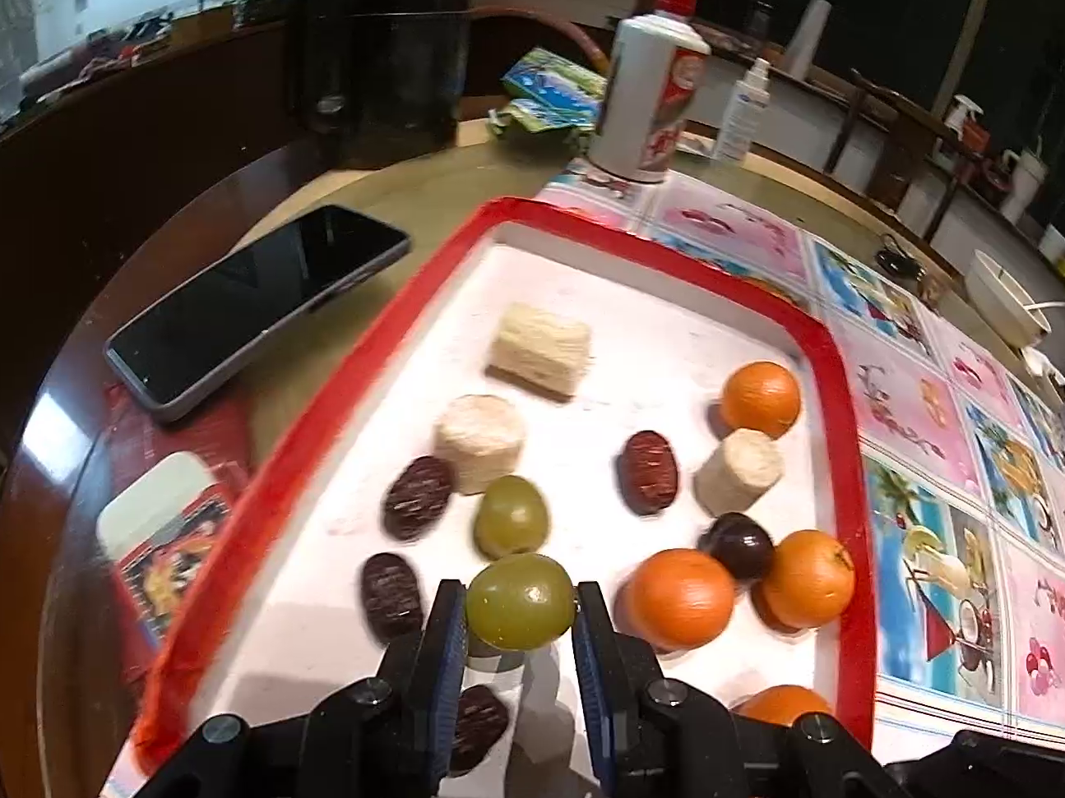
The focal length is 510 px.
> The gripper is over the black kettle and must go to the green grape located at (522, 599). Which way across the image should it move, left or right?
right
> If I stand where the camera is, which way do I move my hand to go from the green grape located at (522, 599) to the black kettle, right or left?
left
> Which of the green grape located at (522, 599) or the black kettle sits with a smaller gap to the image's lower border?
the green grape
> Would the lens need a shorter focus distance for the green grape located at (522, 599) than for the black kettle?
yes
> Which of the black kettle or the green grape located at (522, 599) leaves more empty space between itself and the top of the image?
the green grape
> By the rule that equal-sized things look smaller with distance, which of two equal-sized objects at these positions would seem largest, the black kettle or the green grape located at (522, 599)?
the green grape
